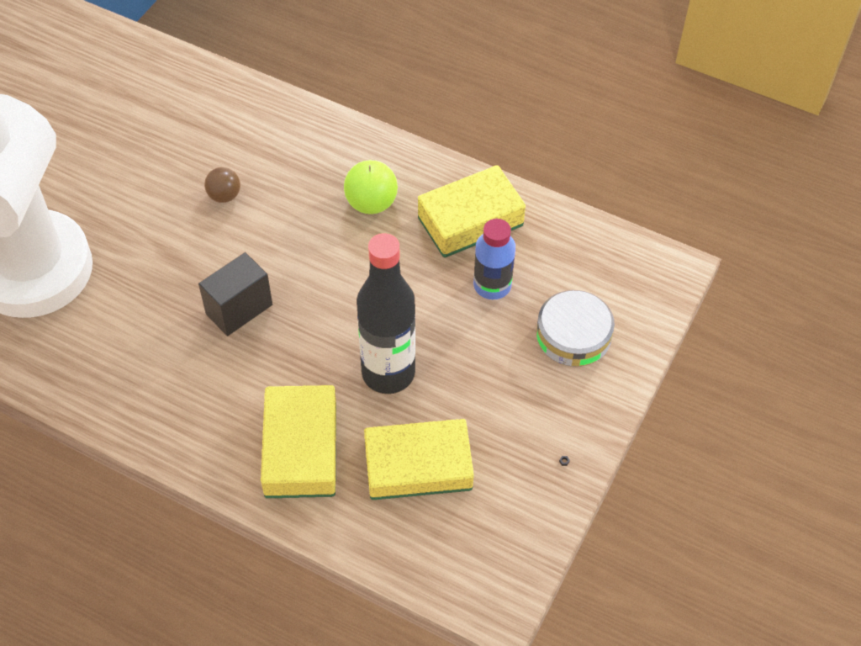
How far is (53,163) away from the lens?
159.6 cm

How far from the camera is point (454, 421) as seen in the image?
1364 millimetres

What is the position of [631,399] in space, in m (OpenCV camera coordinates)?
(0.221, 0.084, 1.417)

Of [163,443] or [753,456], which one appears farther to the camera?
[753,456]

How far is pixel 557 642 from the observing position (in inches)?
81.12

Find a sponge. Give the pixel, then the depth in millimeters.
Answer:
(418,459), 1339 millimeters

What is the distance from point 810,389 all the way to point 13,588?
1.416 meters

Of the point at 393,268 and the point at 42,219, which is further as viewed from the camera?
the point at 42,219

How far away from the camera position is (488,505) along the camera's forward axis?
1346mm

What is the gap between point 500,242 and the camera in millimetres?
1411

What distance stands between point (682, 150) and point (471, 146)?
430 millimetres

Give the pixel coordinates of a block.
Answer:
[235,293]

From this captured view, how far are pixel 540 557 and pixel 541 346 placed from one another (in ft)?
0.819

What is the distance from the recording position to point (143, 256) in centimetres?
151.9

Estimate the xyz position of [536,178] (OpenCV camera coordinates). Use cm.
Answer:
(21.3, -28.9, 258.6)

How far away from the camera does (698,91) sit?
272.2 centimetres

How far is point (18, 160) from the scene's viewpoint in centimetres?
131.6

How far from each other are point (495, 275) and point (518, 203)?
0.115 m

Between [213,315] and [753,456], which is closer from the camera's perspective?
[213,315]
